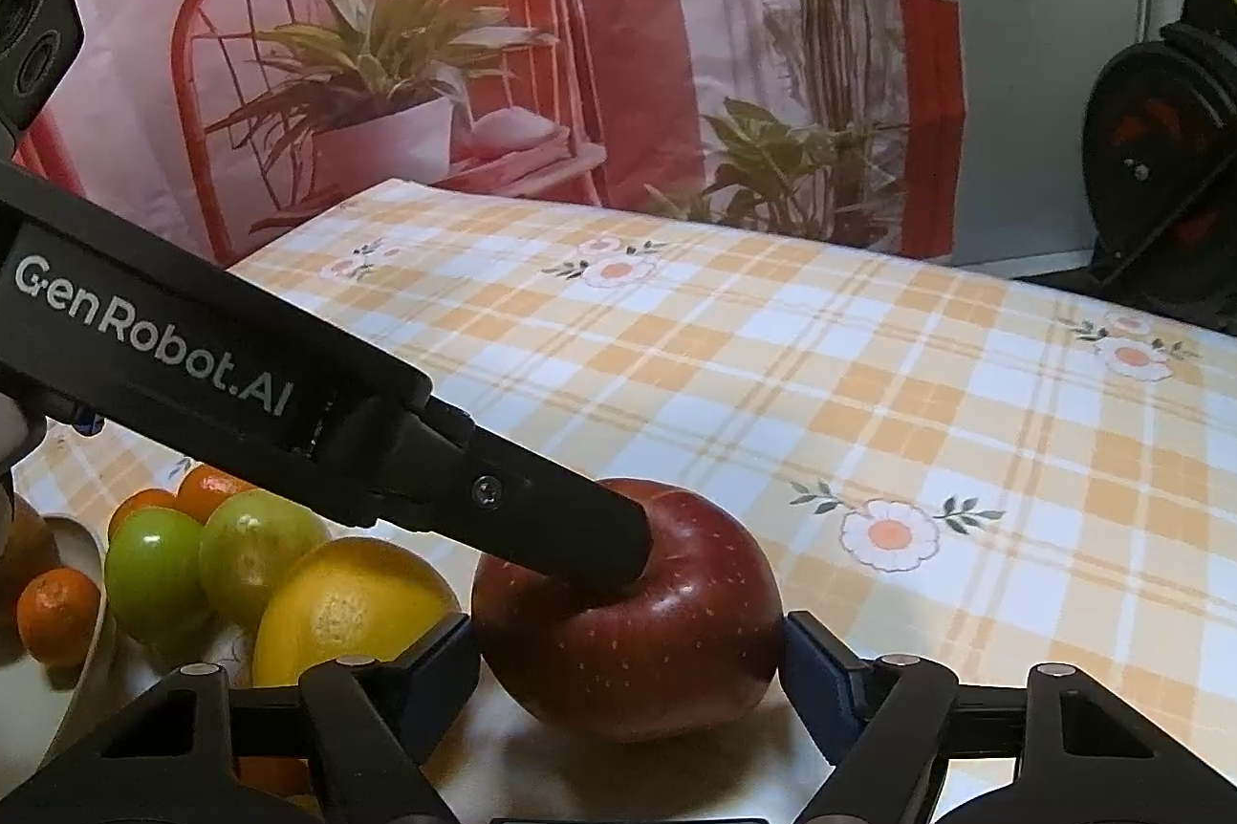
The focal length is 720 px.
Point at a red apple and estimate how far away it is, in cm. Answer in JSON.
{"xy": [669, 655], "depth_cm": 11.9}
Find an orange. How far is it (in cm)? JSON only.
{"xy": [58, 602], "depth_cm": 19.6}
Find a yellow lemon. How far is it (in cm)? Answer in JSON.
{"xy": [356, 598], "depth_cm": 15.6}
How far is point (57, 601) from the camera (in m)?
0.20
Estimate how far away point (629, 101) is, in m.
0.69
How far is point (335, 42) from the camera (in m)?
0.55
